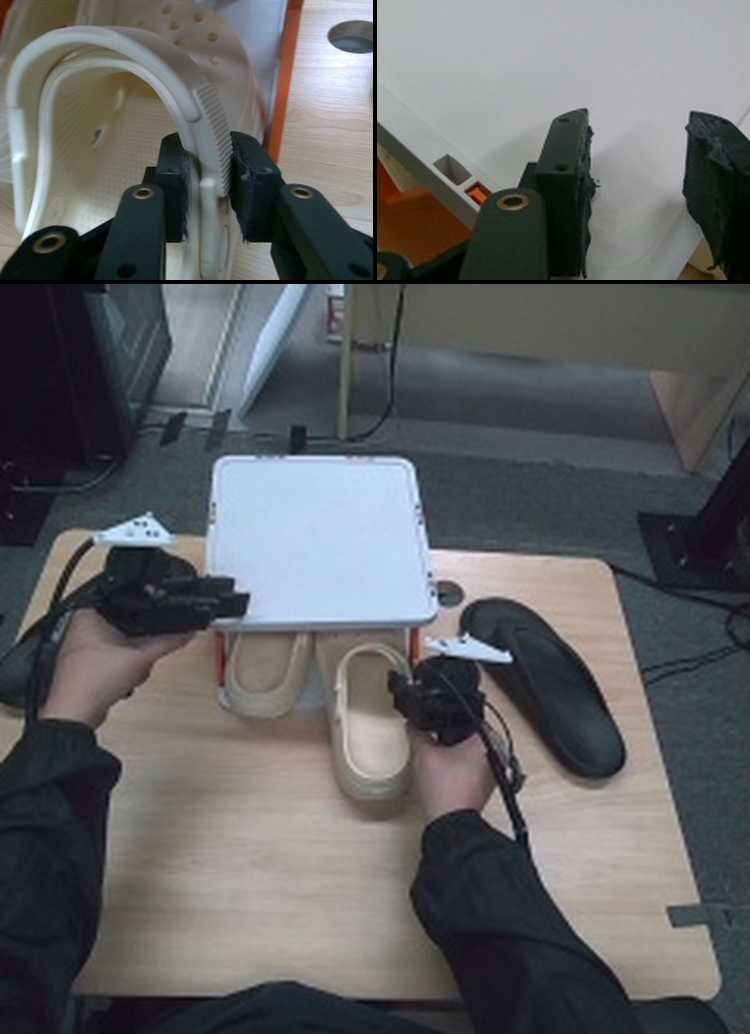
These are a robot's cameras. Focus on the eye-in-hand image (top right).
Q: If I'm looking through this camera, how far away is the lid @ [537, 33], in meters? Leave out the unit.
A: 0.157
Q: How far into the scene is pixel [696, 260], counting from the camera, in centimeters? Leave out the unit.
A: 28.3
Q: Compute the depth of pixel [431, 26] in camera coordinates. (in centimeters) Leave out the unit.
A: 15.1
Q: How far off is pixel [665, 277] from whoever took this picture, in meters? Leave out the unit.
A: 0.088
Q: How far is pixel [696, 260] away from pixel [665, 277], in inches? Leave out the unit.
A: 8.6
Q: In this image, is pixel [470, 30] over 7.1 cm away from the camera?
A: yes
